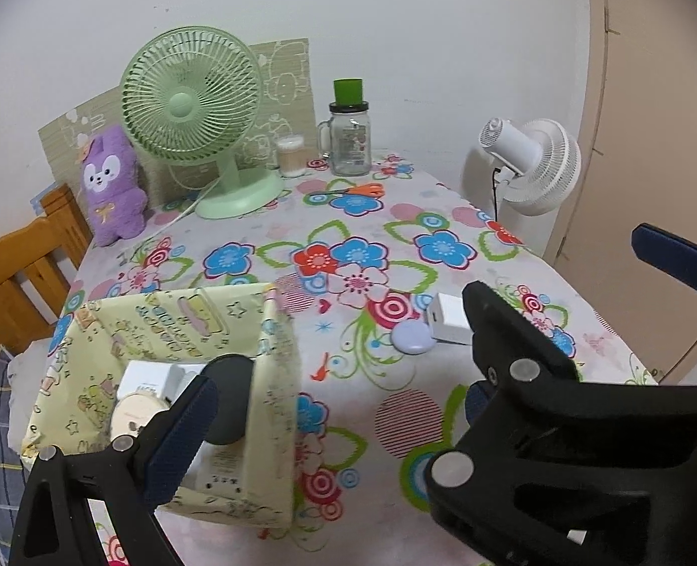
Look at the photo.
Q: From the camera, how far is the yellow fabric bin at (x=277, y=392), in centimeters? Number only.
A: 16.9
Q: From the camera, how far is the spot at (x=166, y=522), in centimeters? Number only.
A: 15.7
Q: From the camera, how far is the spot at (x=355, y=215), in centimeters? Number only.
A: 45.6
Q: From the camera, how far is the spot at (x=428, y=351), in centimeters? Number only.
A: 27.6
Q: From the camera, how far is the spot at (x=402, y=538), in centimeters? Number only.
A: 15.8
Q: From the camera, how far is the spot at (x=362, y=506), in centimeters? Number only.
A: 17.9
